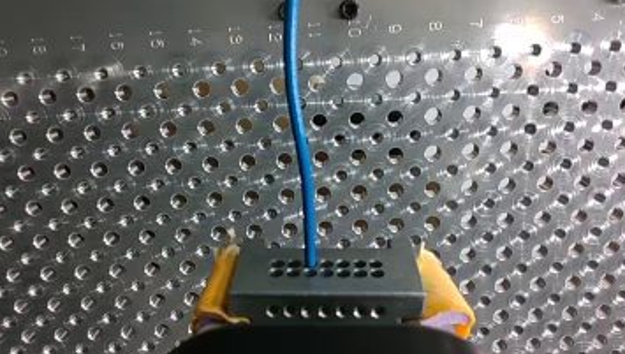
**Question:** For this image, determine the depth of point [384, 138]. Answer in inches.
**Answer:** 11.1 inches.

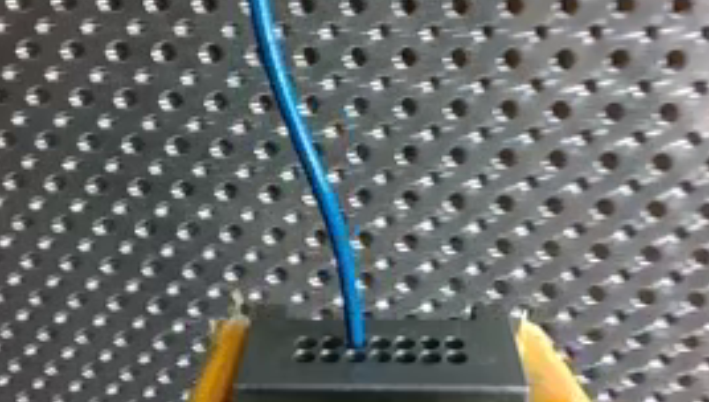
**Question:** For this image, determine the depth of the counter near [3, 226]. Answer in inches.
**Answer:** 14.8 inches.

